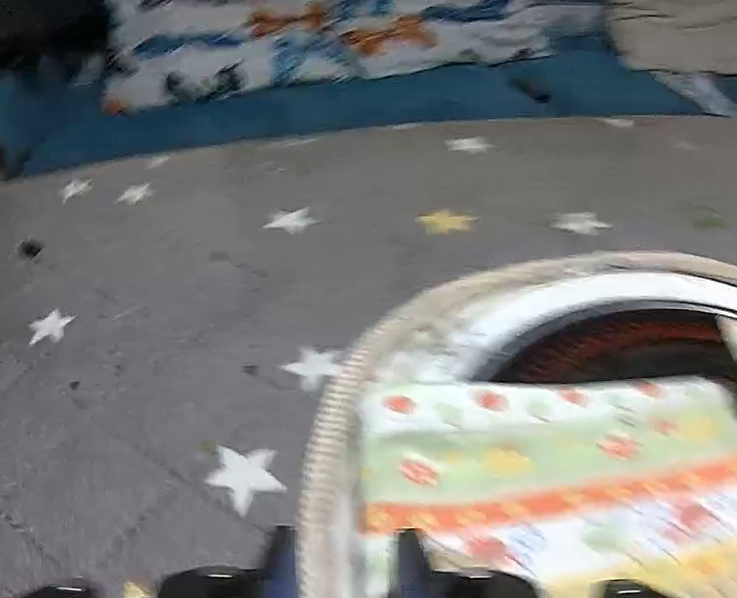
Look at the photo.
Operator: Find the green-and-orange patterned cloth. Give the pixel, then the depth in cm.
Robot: (660, 467), 22.4 cm
